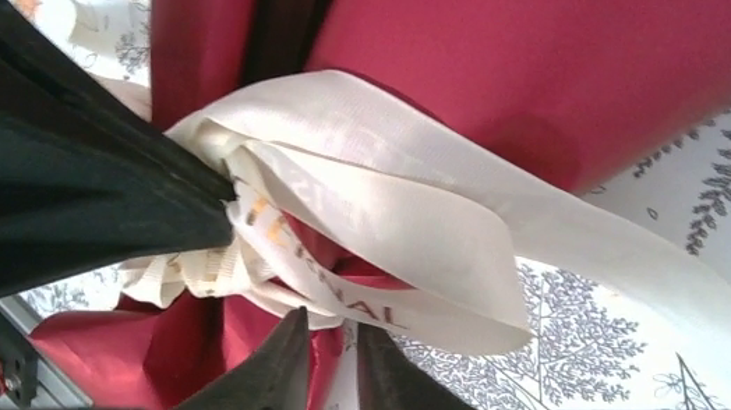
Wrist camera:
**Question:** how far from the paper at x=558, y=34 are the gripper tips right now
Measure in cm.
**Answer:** Around 8.9 cm to the paper at x=558, y=34.

